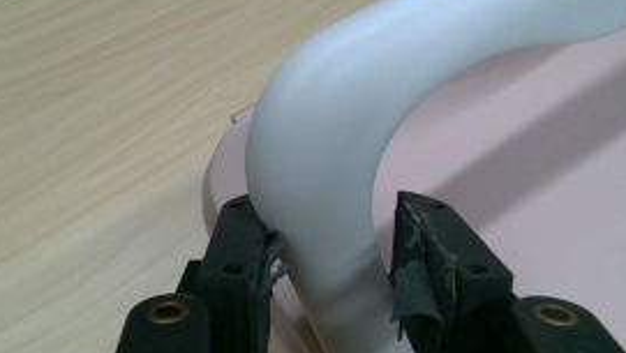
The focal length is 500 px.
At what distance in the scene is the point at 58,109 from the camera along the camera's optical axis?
0.313 metres

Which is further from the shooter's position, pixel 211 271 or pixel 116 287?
pixel 116 287

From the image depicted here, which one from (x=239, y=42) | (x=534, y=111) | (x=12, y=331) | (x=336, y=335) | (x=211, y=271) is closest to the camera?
(x=211, y=271)

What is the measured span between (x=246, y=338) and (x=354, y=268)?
0.028 metres

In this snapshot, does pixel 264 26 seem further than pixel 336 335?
Yes

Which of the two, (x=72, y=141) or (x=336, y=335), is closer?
(x=336, y=335)

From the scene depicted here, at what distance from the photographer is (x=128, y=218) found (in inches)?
11.17

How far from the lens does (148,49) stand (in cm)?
33.8

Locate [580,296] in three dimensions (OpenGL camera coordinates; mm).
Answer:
(82, -37, -156)

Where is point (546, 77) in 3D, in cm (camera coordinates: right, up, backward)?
(8.7, 3.7, -19.3)

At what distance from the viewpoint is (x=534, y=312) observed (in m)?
0.066

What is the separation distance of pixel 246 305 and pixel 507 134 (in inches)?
5.39

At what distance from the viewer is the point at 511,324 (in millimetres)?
66

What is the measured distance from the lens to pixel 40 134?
0.305 meters

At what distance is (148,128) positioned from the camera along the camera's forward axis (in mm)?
311

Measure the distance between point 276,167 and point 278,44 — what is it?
0.277 metres

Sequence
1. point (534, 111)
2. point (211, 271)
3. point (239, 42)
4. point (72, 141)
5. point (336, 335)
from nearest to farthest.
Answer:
point (211, 271)
point (336, 335)
point (534, 111)
point (72, 141)
point (239, 42)

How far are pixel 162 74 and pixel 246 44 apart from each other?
59 mm

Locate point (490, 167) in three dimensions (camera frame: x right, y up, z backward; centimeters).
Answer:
(6.0, 0.3, -17.4)

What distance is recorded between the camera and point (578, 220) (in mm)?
169

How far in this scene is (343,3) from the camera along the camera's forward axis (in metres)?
0.367

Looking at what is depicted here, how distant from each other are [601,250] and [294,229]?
0.125 metres

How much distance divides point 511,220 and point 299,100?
11.4 centimetres
